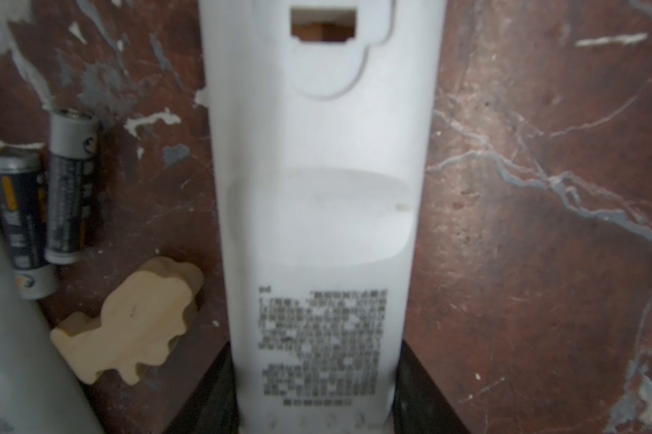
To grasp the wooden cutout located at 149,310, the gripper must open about 27 millimetres.
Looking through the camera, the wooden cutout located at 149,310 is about 87 millimetres away.
